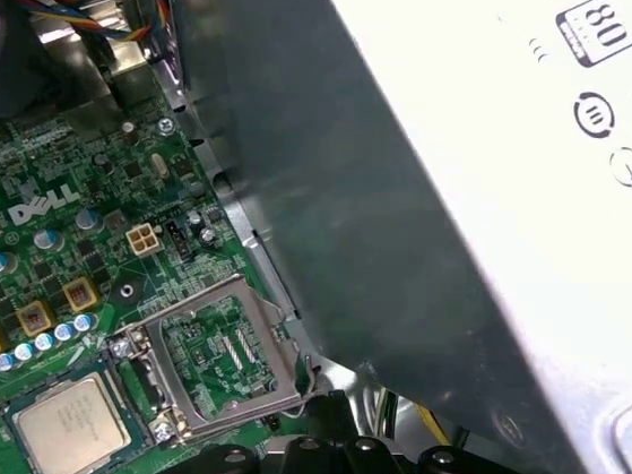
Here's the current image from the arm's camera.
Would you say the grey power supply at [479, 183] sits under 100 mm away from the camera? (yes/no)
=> Yes
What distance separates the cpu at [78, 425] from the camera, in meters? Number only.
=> 0.161
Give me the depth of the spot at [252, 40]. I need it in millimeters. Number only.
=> 89
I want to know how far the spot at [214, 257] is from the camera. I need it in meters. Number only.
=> 0.186
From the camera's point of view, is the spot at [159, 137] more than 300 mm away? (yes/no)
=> No
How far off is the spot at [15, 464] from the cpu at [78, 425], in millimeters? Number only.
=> 27
